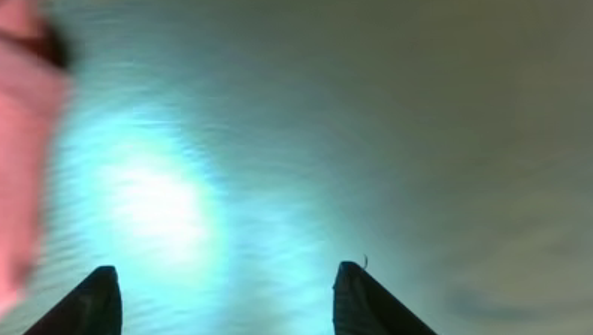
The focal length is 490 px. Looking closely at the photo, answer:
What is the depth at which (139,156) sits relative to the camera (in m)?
0.18

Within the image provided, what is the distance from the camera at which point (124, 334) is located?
0.736 ft

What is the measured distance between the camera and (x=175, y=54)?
0.16 metres

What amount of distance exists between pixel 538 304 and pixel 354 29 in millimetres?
170

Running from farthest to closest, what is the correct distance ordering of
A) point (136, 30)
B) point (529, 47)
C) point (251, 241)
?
point (251, 241)
point (529, 47)
point (136, 30)

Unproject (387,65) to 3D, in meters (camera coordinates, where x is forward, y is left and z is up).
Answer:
(0.179, -0.032, 0.037)

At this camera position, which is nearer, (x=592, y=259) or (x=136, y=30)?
(x=136, y=30)

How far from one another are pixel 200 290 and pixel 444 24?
5.82 inches

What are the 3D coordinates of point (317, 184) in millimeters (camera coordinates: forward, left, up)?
(200, -8, -7)

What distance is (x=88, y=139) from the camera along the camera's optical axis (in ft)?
0.57

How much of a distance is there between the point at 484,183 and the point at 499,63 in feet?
0.17

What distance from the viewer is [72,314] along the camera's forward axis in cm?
7.0

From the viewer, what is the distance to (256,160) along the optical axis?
0.19m

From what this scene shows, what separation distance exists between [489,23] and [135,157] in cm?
13.7

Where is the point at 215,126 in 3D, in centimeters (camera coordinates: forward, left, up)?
(17.9, 3.0, 1.5)

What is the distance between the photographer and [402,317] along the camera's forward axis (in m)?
0.08

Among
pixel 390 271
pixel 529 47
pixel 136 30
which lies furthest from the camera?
pixel 390 271

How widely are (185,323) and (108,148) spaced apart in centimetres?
9.6

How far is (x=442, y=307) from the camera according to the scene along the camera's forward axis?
24.7 cm

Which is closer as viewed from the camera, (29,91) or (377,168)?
(29,91)

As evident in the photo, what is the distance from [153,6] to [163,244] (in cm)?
9.9

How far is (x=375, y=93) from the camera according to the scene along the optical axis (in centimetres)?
18.4

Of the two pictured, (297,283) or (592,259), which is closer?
(297,283)
